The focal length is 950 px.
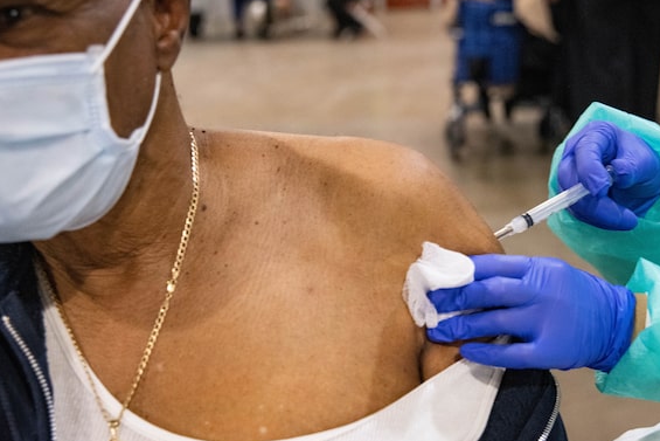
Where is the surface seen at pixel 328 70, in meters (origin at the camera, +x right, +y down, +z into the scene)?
(-0.01, -1.14, 7.26)

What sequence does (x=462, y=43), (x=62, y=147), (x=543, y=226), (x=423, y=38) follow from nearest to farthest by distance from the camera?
(x=62, y=147), (x=543, y=226), (x=462, y=43), (x=423, y=38)

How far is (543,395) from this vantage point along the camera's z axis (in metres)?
1.01

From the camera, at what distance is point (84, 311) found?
102 centimetres

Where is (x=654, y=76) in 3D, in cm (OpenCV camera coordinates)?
(125, -55, 362)

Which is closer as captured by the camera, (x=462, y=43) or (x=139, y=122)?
(x=139, y=122)

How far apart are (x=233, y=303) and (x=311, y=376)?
0.12m

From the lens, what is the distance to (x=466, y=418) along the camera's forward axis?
973 millimetres

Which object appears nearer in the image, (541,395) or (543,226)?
(541,395)

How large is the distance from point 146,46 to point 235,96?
5537mm

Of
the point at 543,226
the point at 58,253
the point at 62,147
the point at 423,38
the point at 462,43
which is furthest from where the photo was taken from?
the point at 423,38

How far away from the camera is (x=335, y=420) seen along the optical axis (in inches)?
37.9

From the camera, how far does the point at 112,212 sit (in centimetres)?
96

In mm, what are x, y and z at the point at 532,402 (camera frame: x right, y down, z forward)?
(214, 193, 995)

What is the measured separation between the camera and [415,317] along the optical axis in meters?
0.99

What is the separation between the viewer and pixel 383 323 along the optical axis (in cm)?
101

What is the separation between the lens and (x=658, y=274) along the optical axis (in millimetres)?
1055

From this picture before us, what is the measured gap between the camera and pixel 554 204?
112cm

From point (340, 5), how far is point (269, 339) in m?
8.60

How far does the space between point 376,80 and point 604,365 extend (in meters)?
5.73

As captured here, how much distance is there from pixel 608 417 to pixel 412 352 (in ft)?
4.33

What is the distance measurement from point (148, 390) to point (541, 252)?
7.54 ft

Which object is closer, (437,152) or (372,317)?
(372,317)
